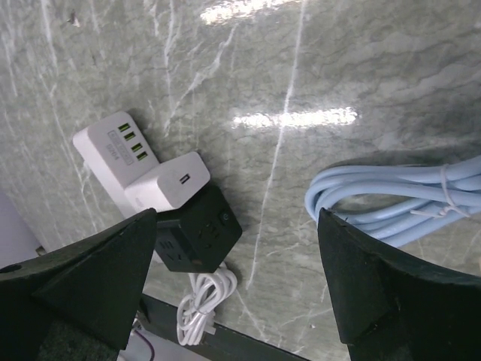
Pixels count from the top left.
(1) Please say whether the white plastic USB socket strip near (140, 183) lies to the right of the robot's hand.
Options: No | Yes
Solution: No
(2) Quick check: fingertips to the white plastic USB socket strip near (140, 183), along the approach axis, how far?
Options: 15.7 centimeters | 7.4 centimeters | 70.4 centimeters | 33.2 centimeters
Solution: 7.4 centimeters
